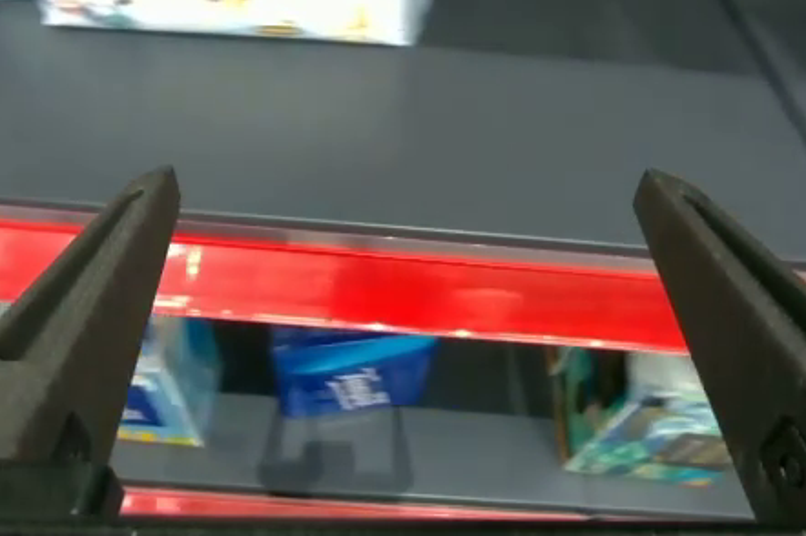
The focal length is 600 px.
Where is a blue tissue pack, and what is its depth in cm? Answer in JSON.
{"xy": [347, 371], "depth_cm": 54.3}
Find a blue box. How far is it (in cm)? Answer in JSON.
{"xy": [172, 392], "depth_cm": 50.6}
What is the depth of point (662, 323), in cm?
26.4
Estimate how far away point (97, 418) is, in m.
0.087
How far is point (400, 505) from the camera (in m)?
0.571
